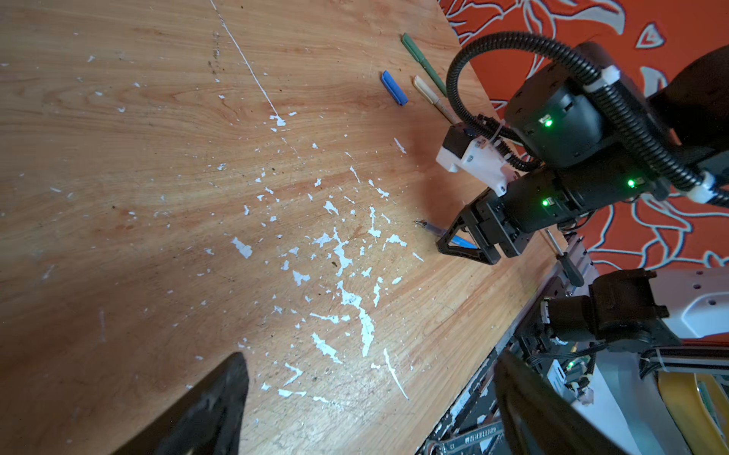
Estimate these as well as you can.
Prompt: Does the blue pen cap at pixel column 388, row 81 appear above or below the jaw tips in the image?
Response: The blue pen cap at pixel column 388, row 81 appears above the jaw tips in the image.

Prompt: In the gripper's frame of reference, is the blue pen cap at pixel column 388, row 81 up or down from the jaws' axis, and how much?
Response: The up/down move of the end effector in its own frame that lines it up with the blue pen cap at pixel column 388, row 81 is 0.088 metres up.

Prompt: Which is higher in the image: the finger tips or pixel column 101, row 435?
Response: In the image, the finger tips appear higher than pixel column 101, row 435.

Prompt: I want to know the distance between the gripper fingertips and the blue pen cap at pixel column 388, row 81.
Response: The separation between the fingertips and the blue pen cap at pixel column 388, row 81 measures 0.406 metres.

